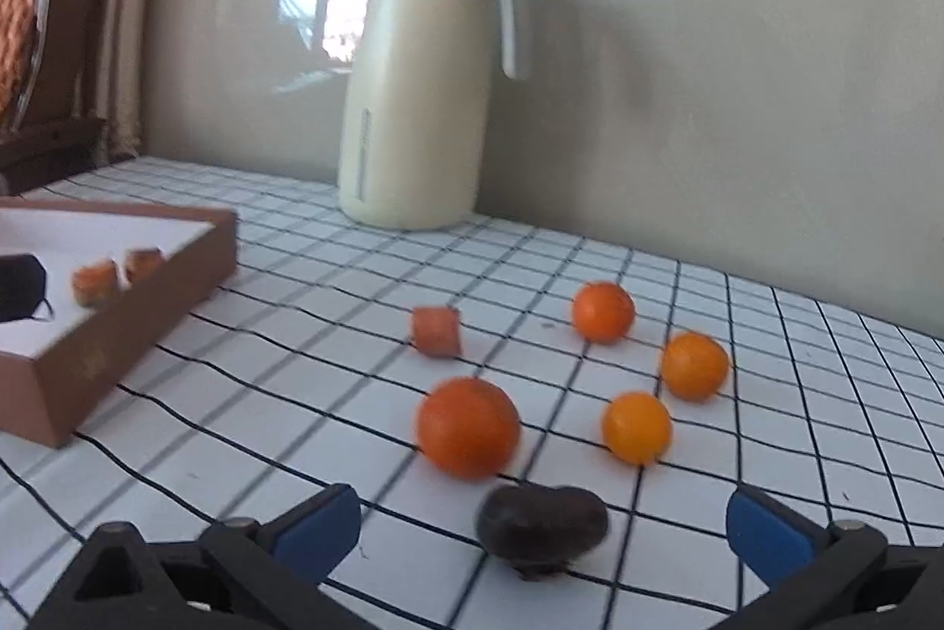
**If I'm setting the orange at pixel (467, 428) down, will it need less room than the cream thermos jug? Answer in JSON.**
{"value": "yes"}

**Suppose the robot's fingers can barely span the orange at pixel (467, 428). Would they span the cream thermos jug? Answer in JSON.**
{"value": "no"}

**In standard image coordinates, where y grows downward, which of the cream thermos jug or the orange at pixel (467, 428) has the larger y value? Answer in JSON.**
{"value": "the orange"}

**After rotating the image 180 degrees, would the cream thermos jug be shown lower than the orange at pixel (467, 428)? Answer in JSON.**
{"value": "yes"}

